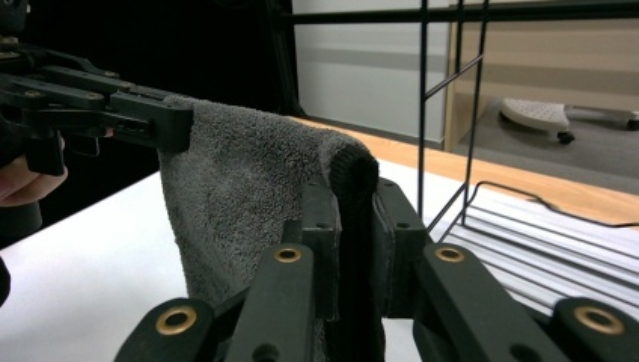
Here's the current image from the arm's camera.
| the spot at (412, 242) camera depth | 8 centimetres |
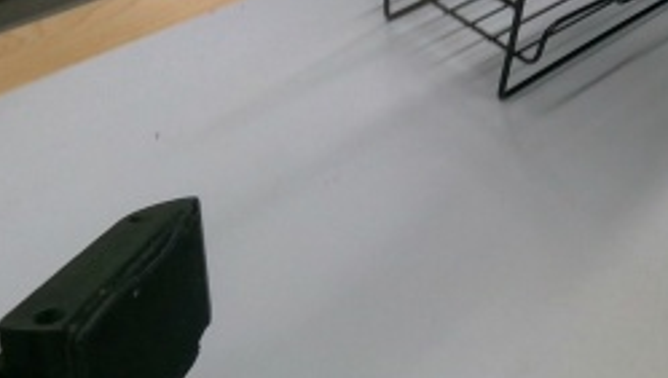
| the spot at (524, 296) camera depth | 26 centimetres |
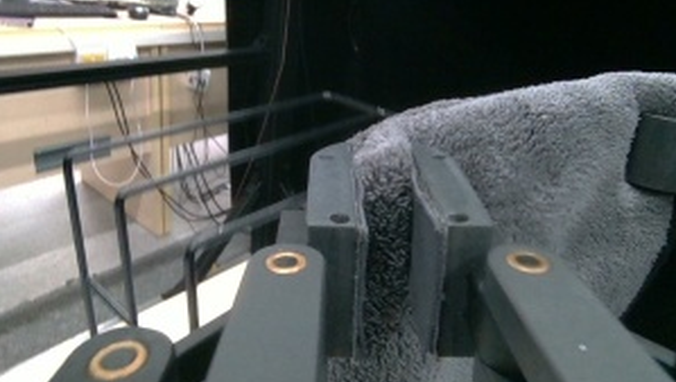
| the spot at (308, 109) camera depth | 150 centimetres |
